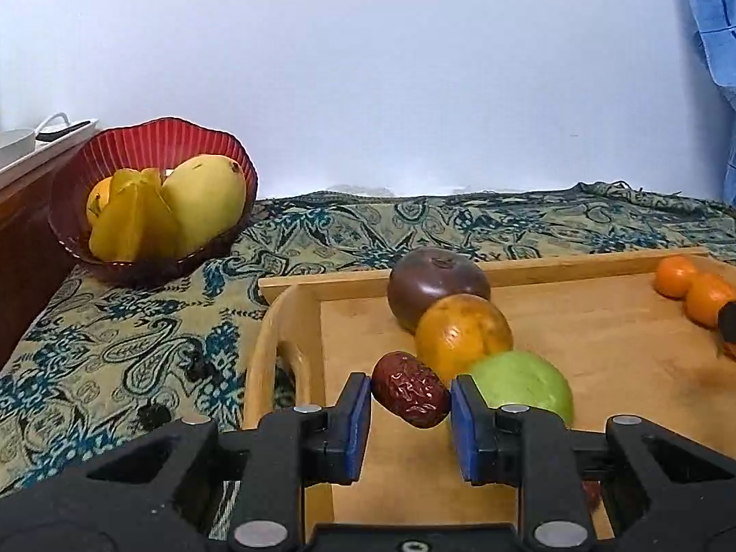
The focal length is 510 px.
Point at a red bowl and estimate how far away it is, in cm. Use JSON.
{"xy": [149, 153], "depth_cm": 52.5}
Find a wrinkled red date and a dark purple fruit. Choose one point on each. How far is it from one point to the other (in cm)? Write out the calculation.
Wrinkled red date: at (410, 400), depth ~ 14.9 cm
Dark purple fruit: at (437, 283), depth ~ 31.0 cm
Gap in the image plane ~ 3.2 cm
Depth gap = 31.0 - 14.9 = 16.1 cm
Straight-line distance = sqrt(gap in the image plane**2 + depth gap**2) = sqrt(3.2**2 + 16.1**2) = 16.4 cm
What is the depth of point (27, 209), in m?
0.402
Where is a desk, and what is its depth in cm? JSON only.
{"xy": [143, 338], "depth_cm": 33.5}
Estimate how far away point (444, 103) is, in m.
0.681
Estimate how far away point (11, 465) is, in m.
0.219
